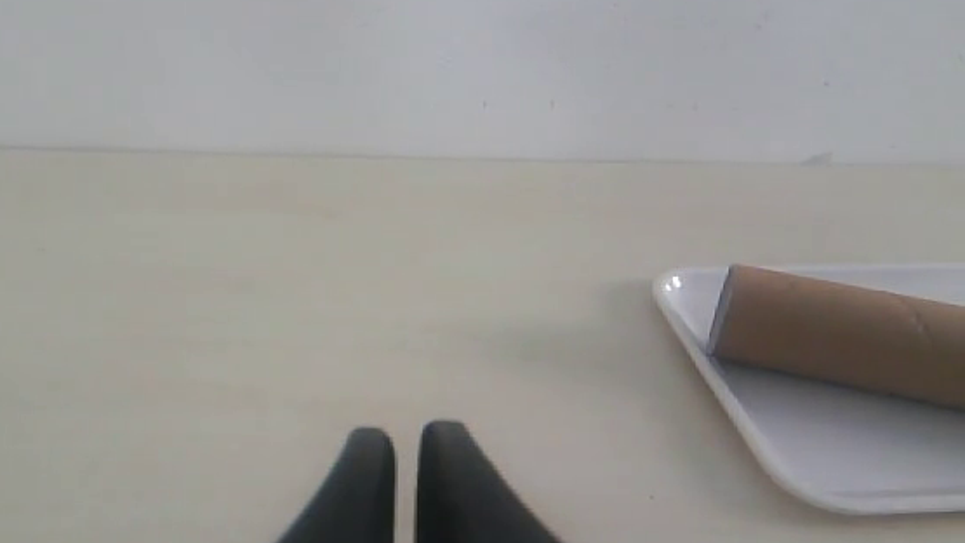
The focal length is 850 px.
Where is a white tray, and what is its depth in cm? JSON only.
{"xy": [847, 449], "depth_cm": 39.5}
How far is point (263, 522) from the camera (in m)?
0.35
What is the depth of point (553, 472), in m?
0.38
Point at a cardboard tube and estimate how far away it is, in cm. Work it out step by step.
Position in the image: (870, 340)
Edges: (835, 382), (853, 288)
Apparent span = √((853 − 835)² + (382 − 288)²) = 96 px
True span ≈ 4.7 cm
Depth = focal length × true span / apparent span = 850 × 4.7 / 96 = 41.6 cm
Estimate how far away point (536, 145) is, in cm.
68.2
